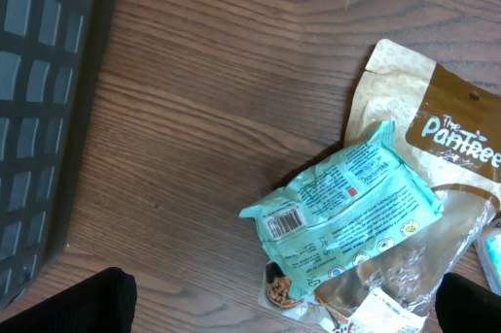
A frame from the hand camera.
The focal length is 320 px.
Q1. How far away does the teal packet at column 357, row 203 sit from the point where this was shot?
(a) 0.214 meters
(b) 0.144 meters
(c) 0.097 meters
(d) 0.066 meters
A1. (a) 0.214 meters

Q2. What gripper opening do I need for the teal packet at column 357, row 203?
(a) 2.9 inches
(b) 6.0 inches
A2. (a) 2.9 inches

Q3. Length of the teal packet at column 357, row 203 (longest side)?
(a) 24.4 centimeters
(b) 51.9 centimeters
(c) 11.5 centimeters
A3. (c) 11.5 centimeters

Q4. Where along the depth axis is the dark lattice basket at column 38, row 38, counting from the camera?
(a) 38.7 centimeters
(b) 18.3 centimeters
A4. (b) 18.3 centimeters

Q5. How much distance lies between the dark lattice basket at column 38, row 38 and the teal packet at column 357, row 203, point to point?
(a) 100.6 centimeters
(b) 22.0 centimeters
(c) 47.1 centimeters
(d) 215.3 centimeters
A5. (b) 22.0 centimeters

